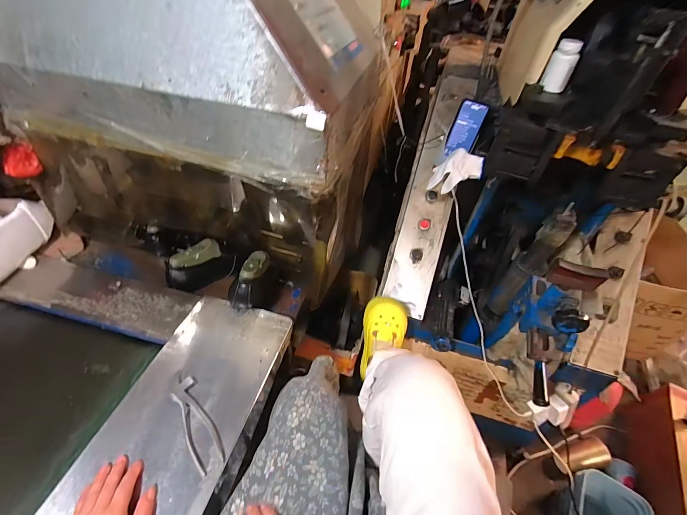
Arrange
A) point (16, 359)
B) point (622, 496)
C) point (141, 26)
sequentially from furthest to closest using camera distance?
point (622, 496) > point (16, 359) > point (141, 26)

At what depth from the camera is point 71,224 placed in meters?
0.943

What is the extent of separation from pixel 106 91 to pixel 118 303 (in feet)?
1.449

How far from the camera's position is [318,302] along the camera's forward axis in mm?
909

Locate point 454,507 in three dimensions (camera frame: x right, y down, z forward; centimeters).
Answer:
(12.6, 28.3, 38.6)

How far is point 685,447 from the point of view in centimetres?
123.2

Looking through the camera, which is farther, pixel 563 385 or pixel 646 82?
pixel 563 385

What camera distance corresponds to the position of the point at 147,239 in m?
0.962

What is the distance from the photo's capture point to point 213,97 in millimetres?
586

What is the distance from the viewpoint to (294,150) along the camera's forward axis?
2.049ft

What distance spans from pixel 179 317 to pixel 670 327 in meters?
1.562

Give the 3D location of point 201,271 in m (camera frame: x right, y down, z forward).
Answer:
(-0.373, 0.036, 0.896)

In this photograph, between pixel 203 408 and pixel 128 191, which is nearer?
pixel 203 408

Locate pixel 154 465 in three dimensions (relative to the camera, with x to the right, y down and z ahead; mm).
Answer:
(-303, 334, 548)

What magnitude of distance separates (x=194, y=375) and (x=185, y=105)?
49.9 centimetres

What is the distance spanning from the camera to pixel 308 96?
0.559 m

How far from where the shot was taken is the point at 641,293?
1.131 m

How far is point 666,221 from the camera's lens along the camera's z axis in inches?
52.28

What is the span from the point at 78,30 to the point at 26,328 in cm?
59.2

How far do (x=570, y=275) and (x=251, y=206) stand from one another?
0.657 metres

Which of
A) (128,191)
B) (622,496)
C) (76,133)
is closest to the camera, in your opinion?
(76,133)

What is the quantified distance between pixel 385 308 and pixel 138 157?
0.659 meters

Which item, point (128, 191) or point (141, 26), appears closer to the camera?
point (141, 26)
